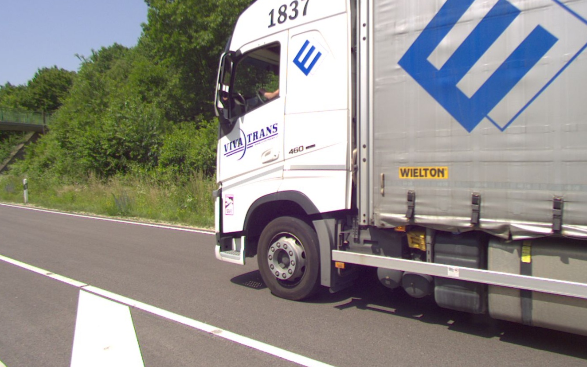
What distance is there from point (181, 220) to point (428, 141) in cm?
1021

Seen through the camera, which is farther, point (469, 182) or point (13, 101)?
point (13, 101)

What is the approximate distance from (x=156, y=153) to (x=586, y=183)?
20.5 m

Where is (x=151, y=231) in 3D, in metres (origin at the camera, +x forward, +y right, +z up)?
(10.64, -3.31, -1.09)

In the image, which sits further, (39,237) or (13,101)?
(13,101)

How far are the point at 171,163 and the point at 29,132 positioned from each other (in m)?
36.8

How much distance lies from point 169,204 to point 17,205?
9637mm

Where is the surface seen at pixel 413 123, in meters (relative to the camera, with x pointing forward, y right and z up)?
(3.88, 1.08, 0.52)

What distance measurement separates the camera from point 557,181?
3232mm

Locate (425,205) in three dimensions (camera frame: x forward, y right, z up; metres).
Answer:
(3.76, 1.14, -0.18)

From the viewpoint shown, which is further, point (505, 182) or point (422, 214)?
point (422, 214)

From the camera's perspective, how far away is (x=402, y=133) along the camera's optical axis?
4372 millimetres

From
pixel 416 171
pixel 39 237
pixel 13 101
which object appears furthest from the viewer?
pixel 13 101

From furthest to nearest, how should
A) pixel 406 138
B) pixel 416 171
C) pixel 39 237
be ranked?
pixel 39 237 > pixel 406 138 > pixel 416 171

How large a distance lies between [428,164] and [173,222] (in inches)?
392

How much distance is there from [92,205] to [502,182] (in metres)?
16.5

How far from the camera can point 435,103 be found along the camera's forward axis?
12.3 feet

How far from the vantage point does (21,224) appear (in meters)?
12.6

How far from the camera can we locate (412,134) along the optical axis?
13.0ft

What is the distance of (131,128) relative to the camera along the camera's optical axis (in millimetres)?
21670

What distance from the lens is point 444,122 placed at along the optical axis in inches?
145

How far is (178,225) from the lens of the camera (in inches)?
474

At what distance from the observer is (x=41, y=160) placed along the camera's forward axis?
32563mm
